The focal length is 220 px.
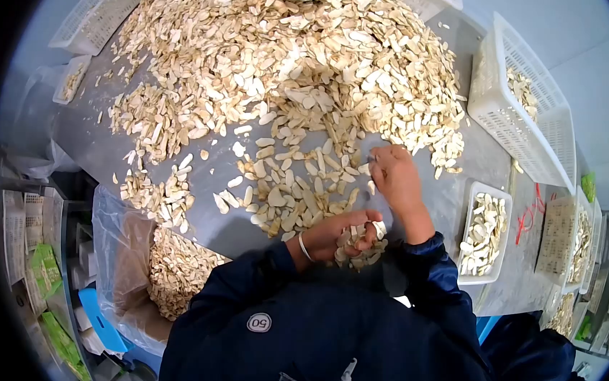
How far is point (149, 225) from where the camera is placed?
0.655 meters

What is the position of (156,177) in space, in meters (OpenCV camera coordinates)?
(-0.338, -0.026, 0.418)

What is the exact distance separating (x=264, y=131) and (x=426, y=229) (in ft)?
1.194

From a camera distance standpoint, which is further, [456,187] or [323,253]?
[456,187]

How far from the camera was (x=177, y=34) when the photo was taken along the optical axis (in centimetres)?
40.3

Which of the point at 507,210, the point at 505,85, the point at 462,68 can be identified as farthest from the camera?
the point at 462,68

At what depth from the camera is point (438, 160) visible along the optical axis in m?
0.449

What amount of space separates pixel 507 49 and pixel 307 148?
0.791m

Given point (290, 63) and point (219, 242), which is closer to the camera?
point (290, 63)

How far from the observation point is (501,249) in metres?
0.435

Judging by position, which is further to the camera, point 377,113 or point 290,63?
point 377,113

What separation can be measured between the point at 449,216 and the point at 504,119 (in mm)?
308

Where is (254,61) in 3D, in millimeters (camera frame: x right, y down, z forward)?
(-107, -258, 383)

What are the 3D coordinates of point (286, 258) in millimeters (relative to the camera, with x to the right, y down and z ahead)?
(-31, 115, 366)

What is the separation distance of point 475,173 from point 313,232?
1.524 feet

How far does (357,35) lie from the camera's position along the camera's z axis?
0.325 metres

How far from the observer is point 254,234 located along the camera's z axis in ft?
1.372

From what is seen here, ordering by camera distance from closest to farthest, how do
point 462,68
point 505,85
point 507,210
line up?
1. point 505,85
2. point 507,210
3. point 462,68

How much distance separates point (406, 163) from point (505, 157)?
0.475 metres

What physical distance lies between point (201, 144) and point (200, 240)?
0.201 metres

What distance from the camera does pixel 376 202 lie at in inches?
17.26

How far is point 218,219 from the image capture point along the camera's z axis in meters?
0.420

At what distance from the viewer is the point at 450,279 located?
30.7 cm
